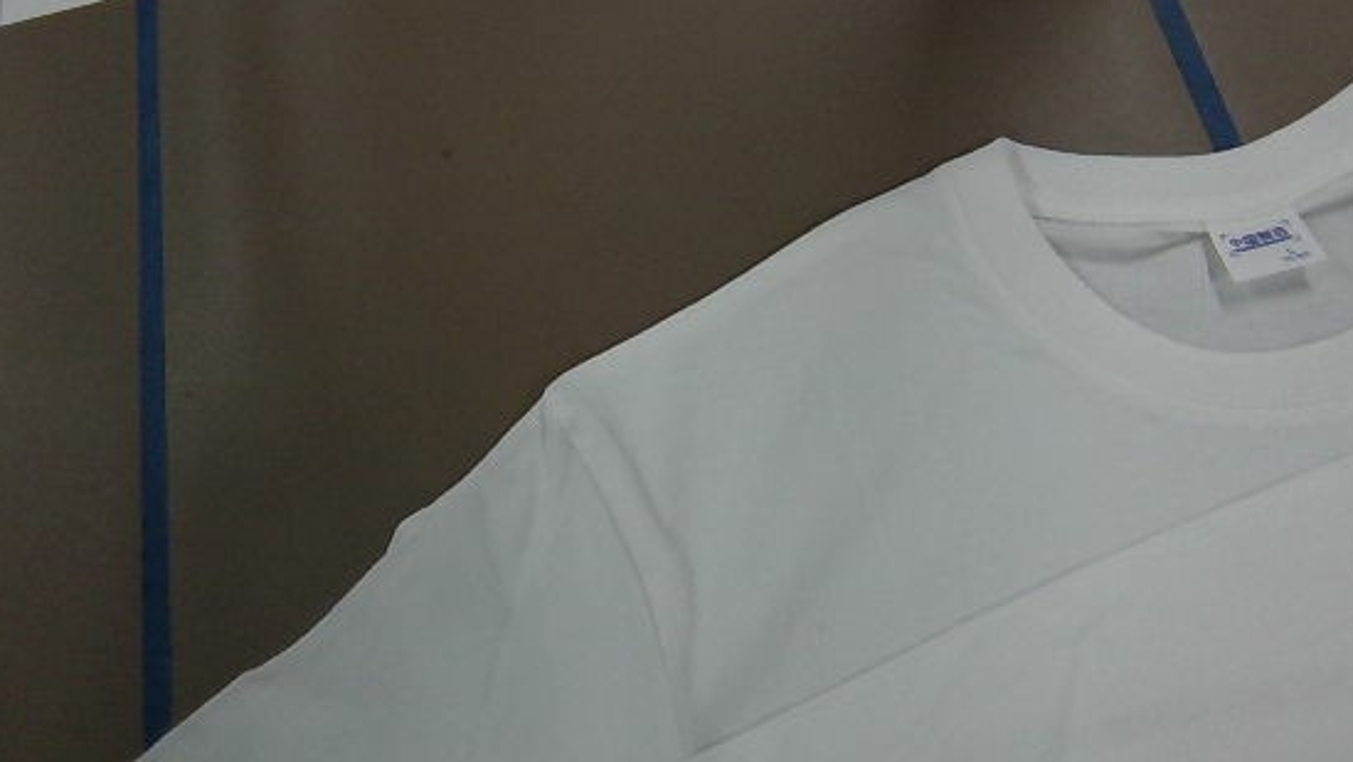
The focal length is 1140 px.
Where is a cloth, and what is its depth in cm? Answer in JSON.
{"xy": [999, 378], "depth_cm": 38.0}
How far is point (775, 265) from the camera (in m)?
0.41
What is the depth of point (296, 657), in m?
0.38
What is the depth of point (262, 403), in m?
0.41
